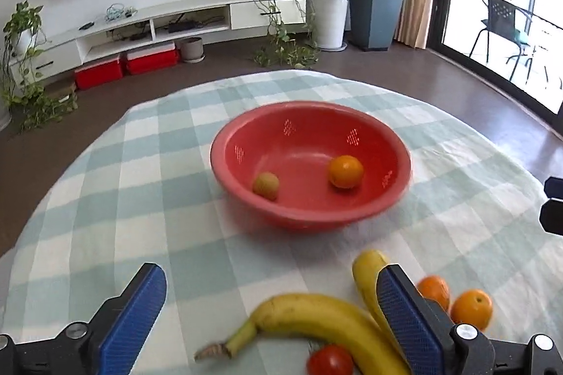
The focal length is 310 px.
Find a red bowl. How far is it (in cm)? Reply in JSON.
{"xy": [309, 166], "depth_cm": 35.8}
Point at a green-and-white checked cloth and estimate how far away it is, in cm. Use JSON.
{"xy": [161, 176], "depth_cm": 34.9}
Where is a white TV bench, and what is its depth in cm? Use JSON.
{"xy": [161, 28], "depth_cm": 175.4}
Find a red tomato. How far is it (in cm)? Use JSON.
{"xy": [330, 367], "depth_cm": 17.2}
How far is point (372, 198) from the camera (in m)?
0.296
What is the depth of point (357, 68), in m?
1.817
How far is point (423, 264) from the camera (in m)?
0.252
